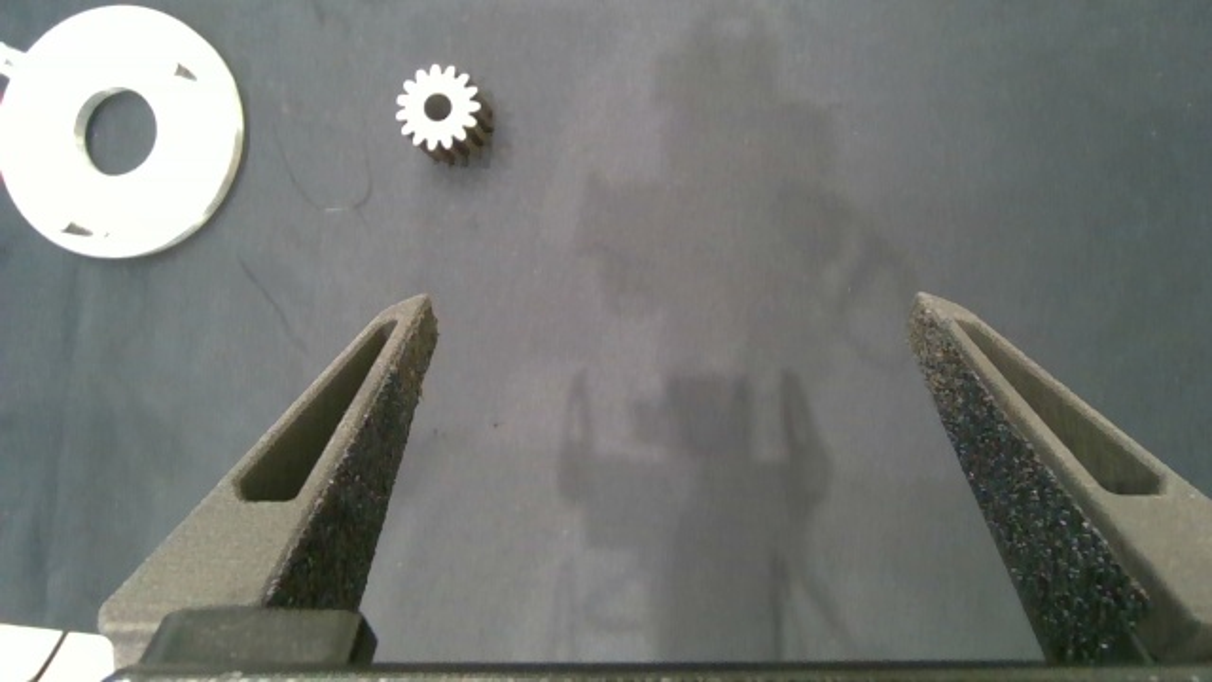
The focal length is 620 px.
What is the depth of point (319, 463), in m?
0.08
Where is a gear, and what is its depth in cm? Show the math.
Pixel: (444, 114)
Endpoints: (415, 79), (472, 152)
Size in pixels = √((472 - 415)² + (152 - 79)²) = 93 px
Physical size ≈ 4.3 cm
Distance from the camera = focal length × physical size / size in pixels = 620 × 4.3 / 93 = 28.7 cm
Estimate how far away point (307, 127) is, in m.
0.33
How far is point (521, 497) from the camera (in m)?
0.31
